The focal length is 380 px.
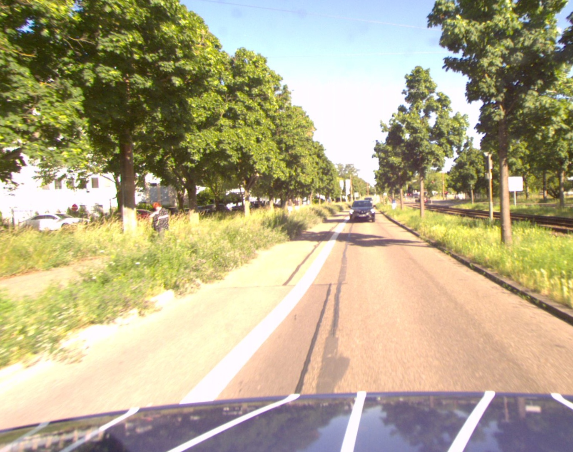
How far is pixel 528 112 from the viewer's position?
303 inches

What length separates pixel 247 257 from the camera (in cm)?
1027

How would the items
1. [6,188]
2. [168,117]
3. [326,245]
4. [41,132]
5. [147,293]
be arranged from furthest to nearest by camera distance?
[326,245] → [168,117] → [6,188] → [41,132] → [147,293]

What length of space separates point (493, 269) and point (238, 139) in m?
14.3

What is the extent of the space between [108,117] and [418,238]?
11.0 m

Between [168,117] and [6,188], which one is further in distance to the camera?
[168,117]

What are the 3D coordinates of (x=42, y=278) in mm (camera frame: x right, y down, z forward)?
(-5314, 1146, 9974)

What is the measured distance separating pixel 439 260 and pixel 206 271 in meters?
5.69

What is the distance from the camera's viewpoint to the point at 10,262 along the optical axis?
10092 mm

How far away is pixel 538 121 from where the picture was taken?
758 centimetres

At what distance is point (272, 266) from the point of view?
33.3 ft

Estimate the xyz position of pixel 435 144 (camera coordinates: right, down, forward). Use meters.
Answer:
(9.45, -5.10, 22.25)

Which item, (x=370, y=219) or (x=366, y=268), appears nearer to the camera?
(x=366, y=268)

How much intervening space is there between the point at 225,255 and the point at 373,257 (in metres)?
4.18

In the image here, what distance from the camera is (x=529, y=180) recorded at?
6111cm

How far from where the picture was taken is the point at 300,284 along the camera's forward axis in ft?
26.0

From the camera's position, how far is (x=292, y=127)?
33093mm

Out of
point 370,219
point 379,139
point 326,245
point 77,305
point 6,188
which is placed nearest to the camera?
point 77,305

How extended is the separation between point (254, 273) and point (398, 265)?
3504 millimetres

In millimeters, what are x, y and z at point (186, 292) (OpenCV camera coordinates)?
(-1615, 1131, 7087)

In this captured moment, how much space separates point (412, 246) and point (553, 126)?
608 centimetres

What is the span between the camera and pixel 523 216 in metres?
25.2
